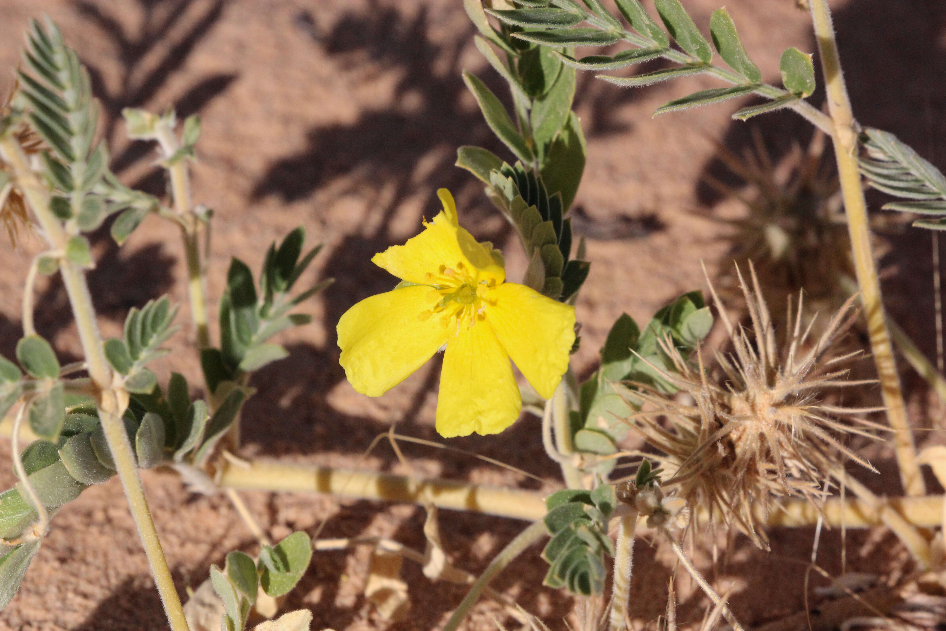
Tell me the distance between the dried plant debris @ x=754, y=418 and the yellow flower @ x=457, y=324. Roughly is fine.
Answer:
3 cm or so.
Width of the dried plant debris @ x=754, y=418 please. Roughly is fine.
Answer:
Just about 3 cm.
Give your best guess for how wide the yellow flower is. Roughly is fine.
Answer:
Looks like 2 cm.
